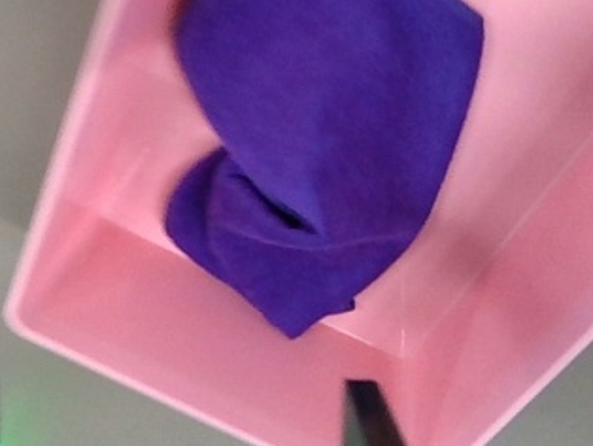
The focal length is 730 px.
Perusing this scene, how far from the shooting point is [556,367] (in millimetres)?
344

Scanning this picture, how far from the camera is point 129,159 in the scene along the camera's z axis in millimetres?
426

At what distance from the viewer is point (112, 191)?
438 mm

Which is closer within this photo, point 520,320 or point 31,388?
point 520,320

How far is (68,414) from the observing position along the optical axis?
0.578 metres

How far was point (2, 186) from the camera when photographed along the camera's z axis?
1.490ft

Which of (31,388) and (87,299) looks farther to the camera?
(31,388)

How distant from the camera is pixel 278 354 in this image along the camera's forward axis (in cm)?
44.6

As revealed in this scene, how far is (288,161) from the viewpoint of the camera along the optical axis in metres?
0.356

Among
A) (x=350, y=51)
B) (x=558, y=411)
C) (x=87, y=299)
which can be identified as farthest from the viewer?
(x=558, y=411)

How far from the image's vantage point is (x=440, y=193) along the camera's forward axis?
0.414 m

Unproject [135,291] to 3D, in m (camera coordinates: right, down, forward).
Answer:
(-0.095, 0.040, 0.429)

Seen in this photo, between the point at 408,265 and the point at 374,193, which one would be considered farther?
the point at 408,265

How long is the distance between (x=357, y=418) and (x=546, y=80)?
0.274 m

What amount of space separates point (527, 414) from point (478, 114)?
0.220m

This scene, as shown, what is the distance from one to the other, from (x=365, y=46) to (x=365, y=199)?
76 millimetres

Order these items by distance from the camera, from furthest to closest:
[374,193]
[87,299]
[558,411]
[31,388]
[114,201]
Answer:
[31,388]
[558,411]
[114,201]
[87,299]
[374,193]

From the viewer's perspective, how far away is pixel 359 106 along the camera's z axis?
1.176ft

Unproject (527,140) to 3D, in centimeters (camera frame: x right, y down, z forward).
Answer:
(11.9, -4.3, 38.8)

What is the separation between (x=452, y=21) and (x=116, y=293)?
0.237 m

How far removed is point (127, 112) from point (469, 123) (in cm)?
18.5

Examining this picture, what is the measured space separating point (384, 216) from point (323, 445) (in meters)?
0.131

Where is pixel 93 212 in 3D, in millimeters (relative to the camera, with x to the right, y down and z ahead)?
(-123, -6, 437)
